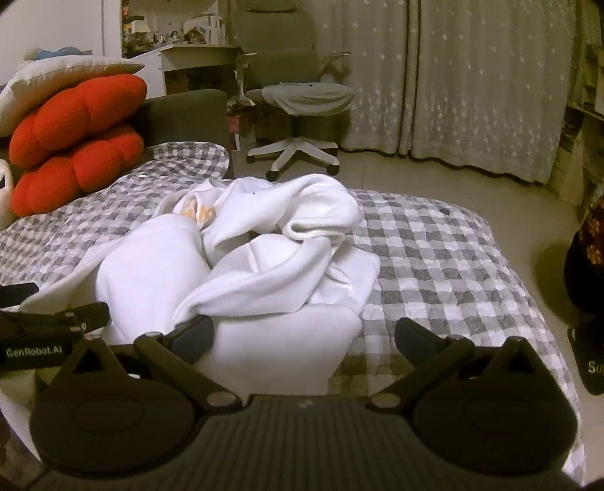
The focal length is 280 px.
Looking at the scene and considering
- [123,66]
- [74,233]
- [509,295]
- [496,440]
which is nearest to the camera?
[496,440]

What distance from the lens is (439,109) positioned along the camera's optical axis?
139.3cm

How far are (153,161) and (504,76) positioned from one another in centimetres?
185.8

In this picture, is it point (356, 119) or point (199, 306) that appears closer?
point (199, 306)

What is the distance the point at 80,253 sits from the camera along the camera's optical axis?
25.7 centimetres

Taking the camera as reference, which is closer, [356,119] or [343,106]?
[343,106]

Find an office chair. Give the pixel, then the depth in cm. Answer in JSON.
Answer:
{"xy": [298, 102], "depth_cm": 112.7}

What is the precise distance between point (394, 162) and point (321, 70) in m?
0.72

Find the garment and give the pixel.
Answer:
[264,264]

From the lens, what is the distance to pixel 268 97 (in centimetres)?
111.9

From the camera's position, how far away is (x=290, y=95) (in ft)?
3.63

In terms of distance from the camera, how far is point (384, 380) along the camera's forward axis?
15.5 cm

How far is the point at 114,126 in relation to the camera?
1.555ft

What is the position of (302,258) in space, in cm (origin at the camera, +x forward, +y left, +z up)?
(14.5, 0.1, -0.4)

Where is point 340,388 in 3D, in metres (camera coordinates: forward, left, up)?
(0.149, -0.021, -0.079)

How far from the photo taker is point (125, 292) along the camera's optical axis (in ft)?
0.48

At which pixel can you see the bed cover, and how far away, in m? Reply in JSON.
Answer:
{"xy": [434, 257], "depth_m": 0.256}

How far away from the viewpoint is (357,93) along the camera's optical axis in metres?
1.51

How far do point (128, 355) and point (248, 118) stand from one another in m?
1.92

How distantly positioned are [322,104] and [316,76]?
17.39 inches
